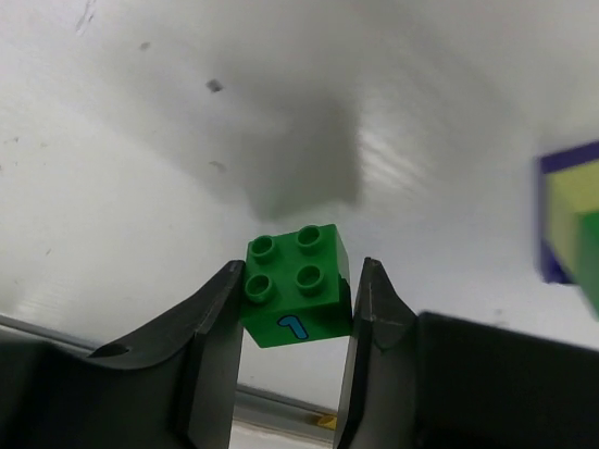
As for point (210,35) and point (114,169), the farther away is point (114,169).
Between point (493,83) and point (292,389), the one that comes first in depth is point (493,83).
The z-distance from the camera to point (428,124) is 0.137 m.
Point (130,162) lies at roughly 0.144 m from the camera.
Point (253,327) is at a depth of 0.132 m.
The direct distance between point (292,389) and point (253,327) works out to 0.148 m.
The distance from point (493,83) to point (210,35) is 0.083 m.
